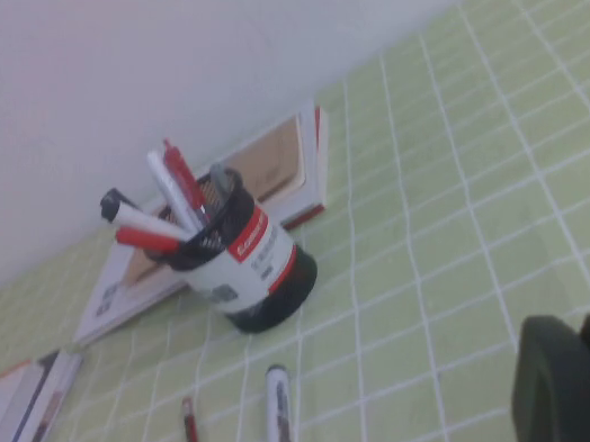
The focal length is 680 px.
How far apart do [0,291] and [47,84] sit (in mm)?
354

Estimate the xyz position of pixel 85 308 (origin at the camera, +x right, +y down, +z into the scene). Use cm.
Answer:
(-22.9, 9.6, 74.9)

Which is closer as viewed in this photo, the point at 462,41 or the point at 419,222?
the point at 419,222

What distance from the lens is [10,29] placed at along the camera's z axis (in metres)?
0.775

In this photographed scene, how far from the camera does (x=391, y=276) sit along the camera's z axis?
46.0cm

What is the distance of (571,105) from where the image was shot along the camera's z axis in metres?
0.471

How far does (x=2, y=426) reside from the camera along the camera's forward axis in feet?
1.942

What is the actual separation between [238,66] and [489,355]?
0.529 metres

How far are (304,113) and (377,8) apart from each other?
0.465 ft

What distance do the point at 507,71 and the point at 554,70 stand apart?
0.050 m

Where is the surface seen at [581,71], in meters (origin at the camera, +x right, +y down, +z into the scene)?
(0.206, -0.108, 0.491)

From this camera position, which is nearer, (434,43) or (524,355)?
(524,355)

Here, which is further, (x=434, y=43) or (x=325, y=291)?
(x=434, y=43)

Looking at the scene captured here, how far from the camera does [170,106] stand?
826 millimetres

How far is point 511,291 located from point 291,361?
0.159 m

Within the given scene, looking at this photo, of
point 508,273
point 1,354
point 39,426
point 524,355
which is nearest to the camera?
point 524,355

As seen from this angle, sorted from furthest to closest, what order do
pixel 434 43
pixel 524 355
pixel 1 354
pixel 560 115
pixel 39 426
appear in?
pixel 1 354 > pixel 434 43 > pixel 39 426 > pixel 560 115 > pixel 524 355

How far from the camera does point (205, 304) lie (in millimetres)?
596

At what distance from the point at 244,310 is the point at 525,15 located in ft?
1.189

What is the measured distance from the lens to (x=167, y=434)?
0.494 metres

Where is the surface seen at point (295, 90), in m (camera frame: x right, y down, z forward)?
(0.001, -0.155, 0.808)

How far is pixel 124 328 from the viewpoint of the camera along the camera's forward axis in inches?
26.17

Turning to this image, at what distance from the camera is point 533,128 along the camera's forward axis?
47.8 centimetres
